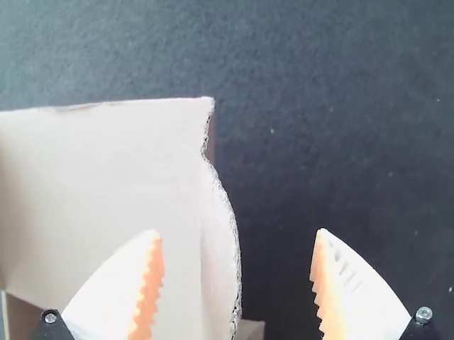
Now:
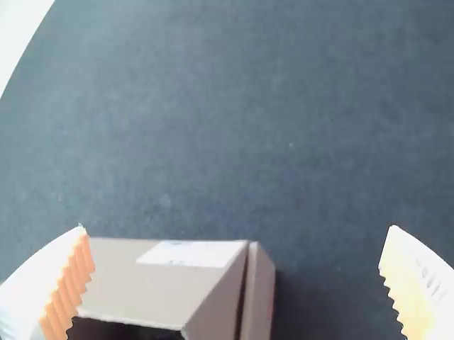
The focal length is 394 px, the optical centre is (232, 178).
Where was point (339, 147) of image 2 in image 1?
[351, 133]
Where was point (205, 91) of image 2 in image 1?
[144, 44]
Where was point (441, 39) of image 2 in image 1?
out of view
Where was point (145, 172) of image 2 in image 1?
hidden
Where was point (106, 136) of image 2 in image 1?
hidden
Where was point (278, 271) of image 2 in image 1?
[267, 324]
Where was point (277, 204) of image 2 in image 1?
[260, 227]
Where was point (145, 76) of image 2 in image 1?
[68, 29]
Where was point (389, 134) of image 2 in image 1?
[425, 112]
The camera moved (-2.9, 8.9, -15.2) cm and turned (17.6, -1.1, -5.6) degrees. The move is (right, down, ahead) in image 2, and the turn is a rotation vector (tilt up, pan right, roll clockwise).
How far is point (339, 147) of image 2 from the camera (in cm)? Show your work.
Same point in image 1: (351, 133)
Lens distortion: too large to triangulate
Depth by eye ~ 40.4 cm
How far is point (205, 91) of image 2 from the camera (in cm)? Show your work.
Same point in image 1: (144, 44)
Lens distortion: too large to triangulate
Depth by eye ~ 48.9 cm
